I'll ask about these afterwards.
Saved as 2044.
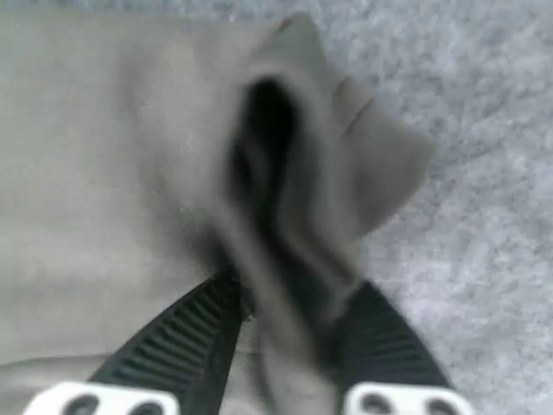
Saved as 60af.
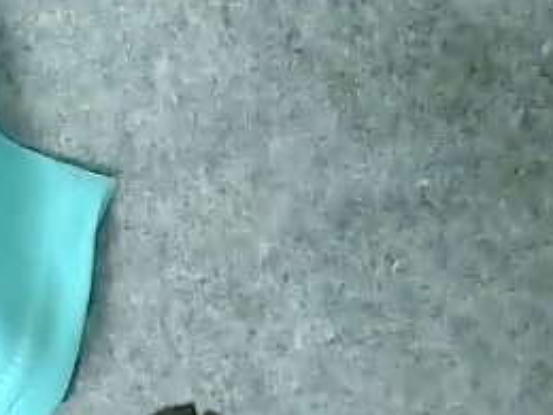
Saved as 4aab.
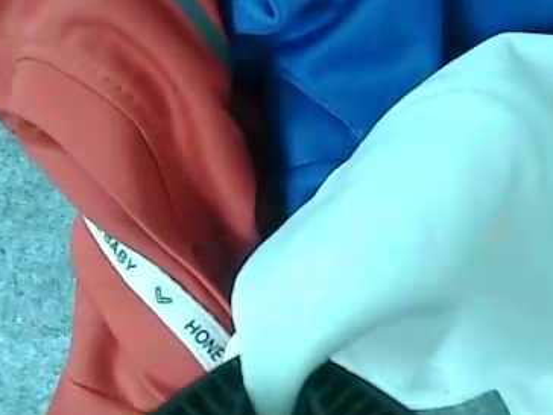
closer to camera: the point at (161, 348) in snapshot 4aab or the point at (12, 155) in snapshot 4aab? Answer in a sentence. From the camera's viewpoint, the closer of the point at (161, 348) in snapshot 4aab and the point at (12, 155) in snapshot 4aab is the point at (161, 348) in snapshot 4aab.
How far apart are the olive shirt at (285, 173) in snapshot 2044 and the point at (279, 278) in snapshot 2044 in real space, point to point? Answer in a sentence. As the crow flies, the olive shirt at (285, 173) in snapshot 2044 to the point at (279, 278) in snapshot 2044 is 1.4 inches.
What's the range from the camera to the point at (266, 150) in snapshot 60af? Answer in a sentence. The depth of the point at (266, 150) in snapshot 60af is 10.5 inches.
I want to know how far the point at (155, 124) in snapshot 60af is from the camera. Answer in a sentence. The point at (155, 124) in snapshot 60af appears at a camera distance of 10.6 inches.
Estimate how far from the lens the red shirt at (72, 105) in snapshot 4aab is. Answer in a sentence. The picture puts the red shirt at (72, 105) in snapshot 4aab at a depth of 6.6 inches.
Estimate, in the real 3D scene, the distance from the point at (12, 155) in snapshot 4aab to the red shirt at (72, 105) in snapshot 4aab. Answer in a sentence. The distance of the point at (12, 155) in snapshot 4aab from the red shirt at (72, 105) in snapshot 4aab is about 4.4 inches.
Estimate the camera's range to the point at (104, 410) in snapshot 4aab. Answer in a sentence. The distance between the lens and the point at (104, 410) in snapshot 4aab is 7.7 inches.
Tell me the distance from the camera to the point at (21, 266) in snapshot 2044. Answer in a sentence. The point at (21, 266) in snapshot 2044 has a depth from the camera of 5.0 inches.
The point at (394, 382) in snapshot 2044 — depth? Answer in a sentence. Relative to the camera, the point at (394, 382) in snapshot 2044 sits at a depth of 3.1 inches.
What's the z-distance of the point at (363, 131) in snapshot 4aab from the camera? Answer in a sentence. The distance from the camera to the point at (363, 131) in snapshot 4aab is 7.1 inches.
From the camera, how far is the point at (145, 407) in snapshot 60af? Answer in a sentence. The point at (145, 407) in snapshot 60af lies at roughly 10.3 inches from the camera.
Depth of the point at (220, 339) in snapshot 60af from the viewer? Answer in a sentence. The z-distance from the camera to the point at (220, 339) in snapshot 60af is 10.4 inches.
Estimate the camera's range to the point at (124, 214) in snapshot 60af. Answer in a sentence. From where the picture was taken, the point at (124, 214) in snapshot 60af is about 10.5 inches away.
